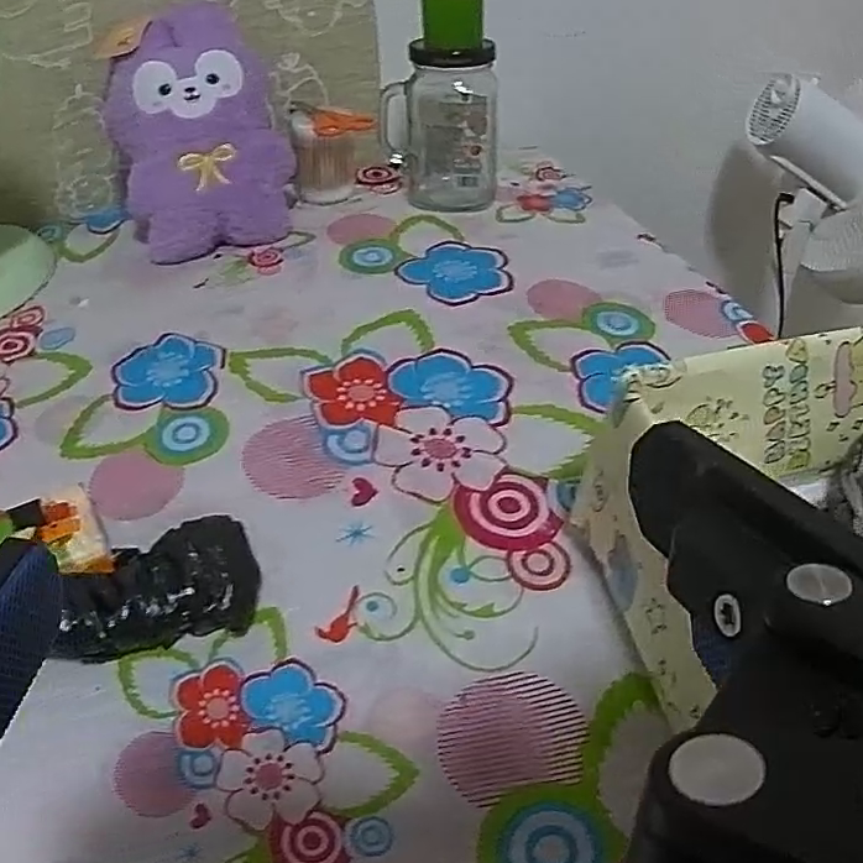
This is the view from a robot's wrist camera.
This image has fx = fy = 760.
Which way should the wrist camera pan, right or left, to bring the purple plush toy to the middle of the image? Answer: Left
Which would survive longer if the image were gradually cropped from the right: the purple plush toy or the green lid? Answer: The purple plush toy
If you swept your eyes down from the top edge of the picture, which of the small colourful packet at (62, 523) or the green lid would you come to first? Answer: The green lid
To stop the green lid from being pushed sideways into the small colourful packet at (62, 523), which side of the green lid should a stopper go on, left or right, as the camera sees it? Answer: Left
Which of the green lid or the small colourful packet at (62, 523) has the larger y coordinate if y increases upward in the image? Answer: The green lid
